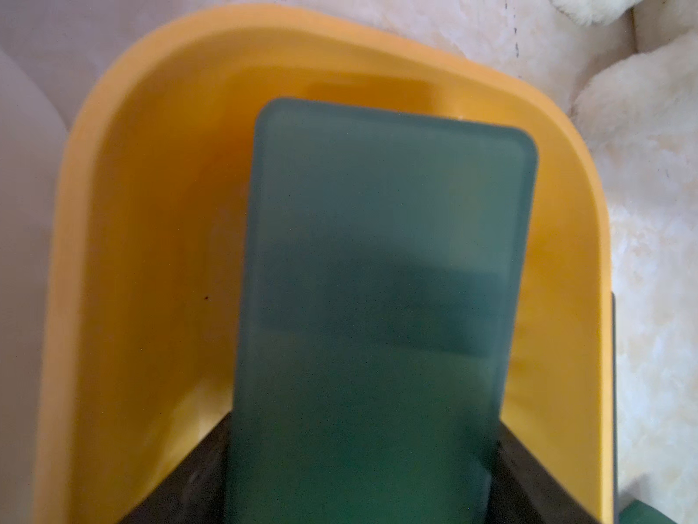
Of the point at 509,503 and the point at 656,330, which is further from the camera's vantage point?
the point at 656,330

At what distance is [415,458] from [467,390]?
0.020 metres

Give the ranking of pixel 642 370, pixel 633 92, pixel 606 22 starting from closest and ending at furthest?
1. pixel 633 92
2. pixel 606 22
3. pixel 642 370

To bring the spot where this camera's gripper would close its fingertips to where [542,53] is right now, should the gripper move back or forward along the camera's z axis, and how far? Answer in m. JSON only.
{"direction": "forward", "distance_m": 0.096}

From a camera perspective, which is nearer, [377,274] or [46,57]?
[377,274]

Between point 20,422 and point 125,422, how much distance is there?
0.205ft

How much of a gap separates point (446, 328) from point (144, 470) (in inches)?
3.65

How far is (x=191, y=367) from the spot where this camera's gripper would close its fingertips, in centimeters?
6.8

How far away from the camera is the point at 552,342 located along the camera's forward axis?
124mm

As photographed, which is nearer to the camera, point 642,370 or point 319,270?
point 319,270

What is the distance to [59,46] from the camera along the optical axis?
111 millimetres

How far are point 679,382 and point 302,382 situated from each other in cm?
32.9

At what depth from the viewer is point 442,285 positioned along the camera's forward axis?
0.069m

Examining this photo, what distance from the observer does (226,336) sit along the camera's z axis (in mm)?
123

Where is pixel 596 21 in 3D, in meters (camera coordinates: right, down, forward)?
(0.171, -0.156, 0.197)

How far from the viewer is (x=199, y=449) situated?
77mm

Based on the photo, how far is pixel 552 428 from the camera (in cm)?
12.3

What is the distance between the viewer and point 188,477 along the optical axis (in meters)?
0.068

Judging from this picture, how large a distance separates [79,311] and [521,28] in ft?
0.844

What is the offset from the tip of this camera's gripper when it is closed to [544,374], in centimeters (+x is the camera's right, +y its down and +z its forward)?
(8.3, -0.4, 3.1)

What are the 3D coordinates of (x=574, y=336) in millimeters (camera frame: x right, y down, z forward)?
(91, 28, 116)

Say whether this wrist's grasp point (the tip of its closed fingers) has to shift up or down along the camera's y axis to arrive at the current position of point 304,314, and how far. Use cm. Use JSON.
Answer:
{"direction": "up", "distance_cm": 3.8}

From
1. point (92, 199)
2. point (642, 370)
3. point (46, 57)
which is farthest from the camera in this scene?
point (642, 370)

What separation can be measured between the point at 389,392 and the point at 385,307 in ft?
0.063

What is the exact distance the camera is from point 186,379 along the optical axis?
115 mm

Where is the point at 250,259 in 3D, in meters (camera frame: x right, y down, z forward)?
(-0.023, -0.001, 0.068)

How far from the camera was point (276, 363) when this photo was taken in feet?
0.227
